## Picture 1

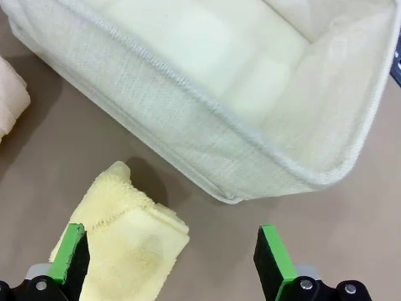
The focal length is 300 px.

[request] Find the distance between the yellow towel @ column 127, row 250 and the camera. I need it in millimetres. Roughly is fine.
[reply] About 176 millimeters from the camera.
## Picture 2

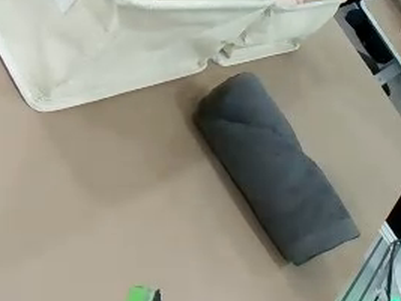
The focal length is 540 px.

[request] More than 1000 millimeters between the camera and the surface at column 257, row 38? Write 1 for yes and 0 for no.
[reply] 0
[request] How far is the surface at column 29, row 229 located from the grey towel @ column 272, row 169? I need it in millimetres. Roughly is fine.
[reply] Just about 259 millimeters.
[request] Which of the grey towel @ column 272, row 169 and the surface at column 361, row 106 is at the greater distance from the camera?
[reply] The surface at column 361, row 106 is further away.
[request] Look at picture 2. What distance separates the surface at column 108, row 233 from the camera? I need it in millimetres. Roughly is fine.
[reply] The camera is 441 millimeters from the surface at column 108, row 233.
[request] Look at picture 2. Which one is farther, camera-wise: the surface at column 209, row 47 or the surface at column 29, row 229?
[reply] The more distant is the surface at column 209, row 47.
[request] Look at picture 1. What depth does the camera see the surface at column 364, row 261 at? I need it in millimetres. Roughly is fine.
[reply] 304 millimeters from the camera.
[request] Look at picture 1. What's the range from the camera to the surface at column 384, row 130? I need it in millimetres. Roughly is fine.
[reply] It's 331 millimeters away.
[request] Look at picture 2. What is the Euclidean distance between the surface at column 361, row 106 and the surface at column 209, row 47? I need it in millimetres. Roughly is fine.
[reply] Estimated: 478 millimeters.
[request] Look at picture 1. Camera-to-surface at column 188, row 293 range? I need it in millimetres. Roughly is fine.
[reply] Somewhere near 248 millimeters.
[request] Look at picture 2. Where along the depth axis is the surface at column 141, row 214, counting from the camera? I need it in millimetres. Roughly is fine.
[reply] I'd estimate 477 millimeters.
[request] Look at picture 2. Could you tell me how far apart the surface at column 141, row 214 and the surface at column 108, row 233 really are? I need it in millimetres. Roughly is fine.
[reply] Around 45 millimeters, point to point.
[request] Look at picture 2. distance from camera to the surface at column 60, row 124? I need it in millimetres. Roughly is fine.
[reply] About 466 millimeters from the camera.
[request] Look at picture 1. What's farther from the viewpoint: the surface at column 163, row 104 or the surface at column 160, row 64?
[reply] The surface at column 163, row 104 is the more distant one.
